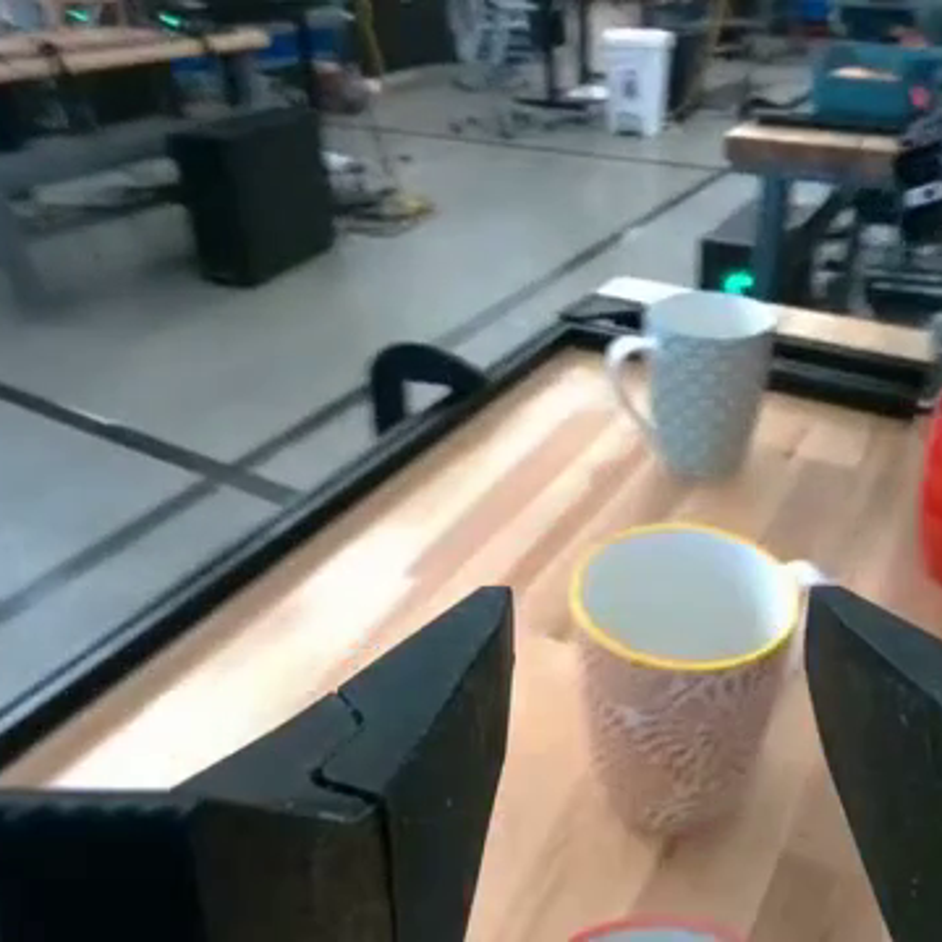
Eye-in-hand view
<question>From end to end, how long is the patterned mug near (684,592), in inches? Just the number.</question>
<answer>4.8</answer>
